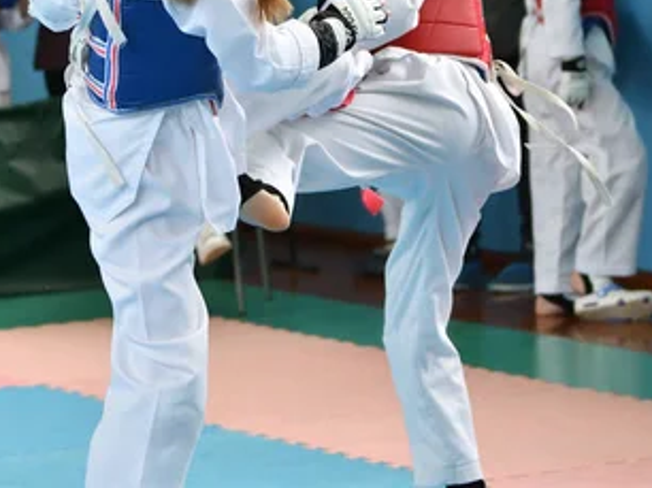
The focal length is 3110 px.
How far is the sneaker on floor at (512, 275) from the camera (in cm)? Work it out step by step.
Endpoints: (487, 283), (532, 283)
Actual size: about 17.5 cm
Size in the image = 532 - 487 = 45 px
Distance = focal length * actual size / size in the image = 3110 * 17.5 / 45 = 1209.4 cm
